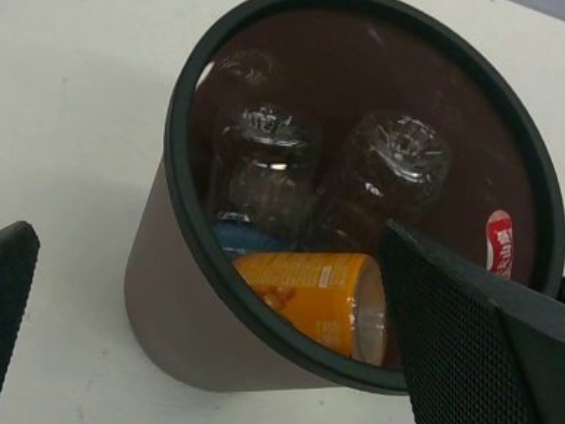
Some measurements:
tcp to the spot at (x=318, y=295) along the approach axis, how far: The spot at (x=318, y=295): 5.7 centimeters.
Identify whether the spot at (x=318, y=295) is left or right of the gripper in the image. Right, as far as I can tell.
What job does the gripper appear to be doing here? It seems to be putting items into a bin or taking them out of it.
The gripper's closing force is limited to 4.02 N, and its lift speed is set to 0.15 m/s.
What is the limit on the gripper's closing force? The closing force is limited to 4.02 N.
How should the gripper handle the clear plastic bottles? Grip them gently, since thin plastic can crush or slip easily.
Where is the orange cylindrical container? Inside the round bin
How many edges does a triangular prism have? Nine edges
